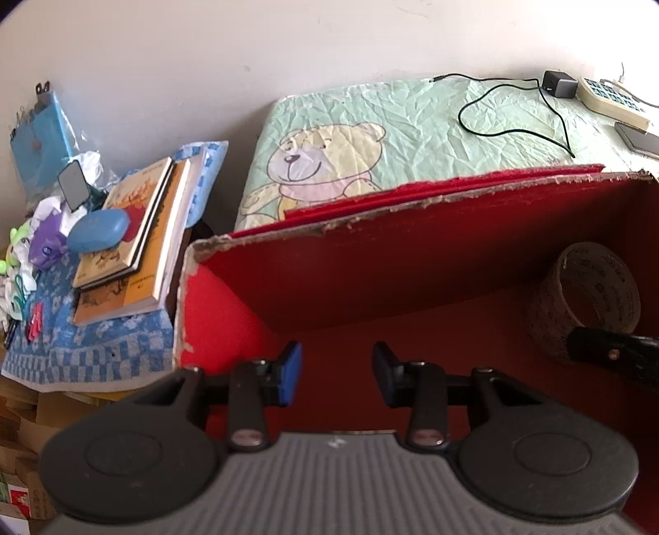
**Question:** Next, the distance between the bear-print sheet at (370, 136) and the surface at (312, 46). Not visible? Then just say "can't see it".
**Answer:** 209mm

**Question:** Give the depth of the surface at (324, 297) relative to the camera.
**Answer:** 197mm

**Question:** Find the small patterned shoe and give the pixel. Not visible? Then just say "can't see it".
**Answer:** can't see it

**Question:** I want to know how far the blue case at (98, 230) is from the camera. Not visible? Then just say "can't see it".
**Answer:** 313mm

